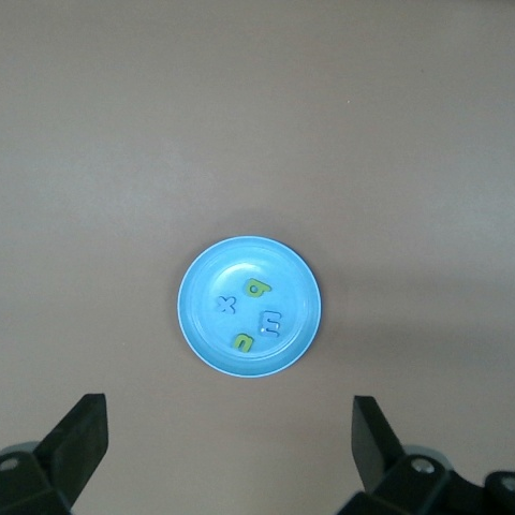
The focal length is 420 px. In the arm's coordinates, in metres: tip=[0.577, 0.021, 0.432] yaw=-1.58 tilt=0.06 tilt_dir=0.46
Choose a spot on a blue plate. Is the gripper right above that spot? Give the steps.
Blue plate: at (248, 295)
Going straight down, the gripper lands at: (256, 293)
Error right in the image ≈ -0.012 m
Error up in the image ≈ -0.002 m
Image right, in the arm's axes = (cos(yaw), sin(yaw)) = (cos(-1.58), sin(-1.58)) = (-0.009, -1.000)
Image up, in the arm's axes = (-sin(yaw), cos(yaw)) = (1.000, -0.009)
Move = error right × image right + error up × image up = -0.012 × (-0.009, -1.000) + (-0.002) × (1.000, -0.009) = (-0.002, 0.012) m
New position = tip + move = (0.577, 0.021) + (-0.002, 0.012) = (0.575, 0.033) m
Length of the move = √((-0.002)² + 0.012²) = 0.012 m
Lined up (within 0.02 m)? 0.012 < 0.02, so yes
